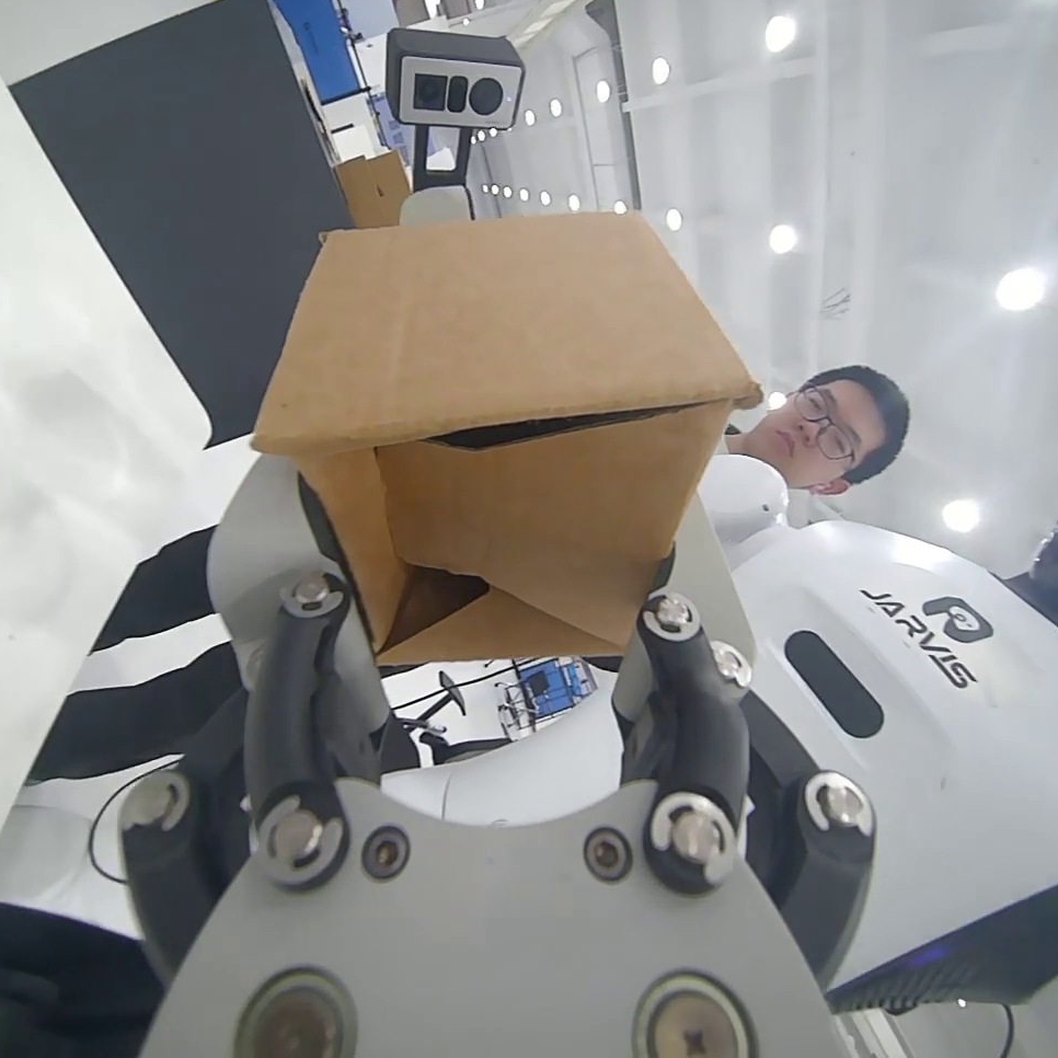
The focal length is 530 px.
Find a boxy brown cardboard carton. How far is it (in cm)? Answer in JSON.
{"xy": [503, 405], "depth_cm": 8.1}
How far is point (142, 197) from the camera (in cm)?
91.8
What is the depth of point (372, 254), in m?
0.114
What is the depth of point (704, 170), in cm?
503.4
